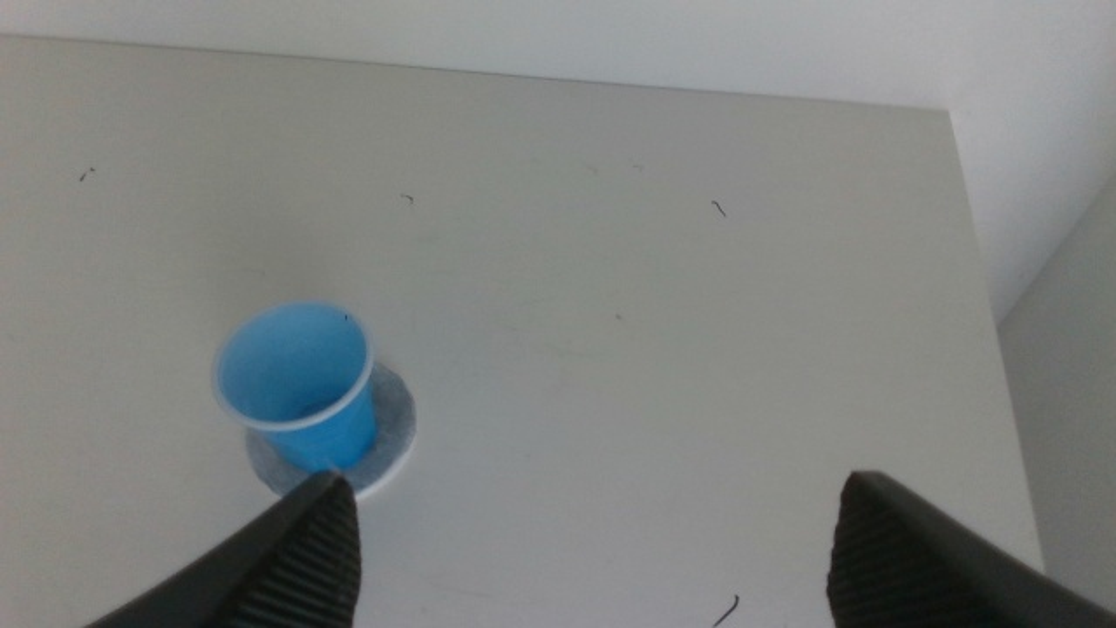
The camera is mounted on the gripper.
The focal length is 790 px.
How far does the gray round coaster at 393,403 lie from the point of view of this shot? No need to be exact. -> Around 44 centimetres.
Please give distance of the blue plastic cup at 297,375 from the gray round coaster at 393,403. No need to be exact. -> Around 6 centimetres.
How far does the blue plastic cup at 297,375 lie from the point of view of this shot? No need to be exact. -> Around 41 centimetres.
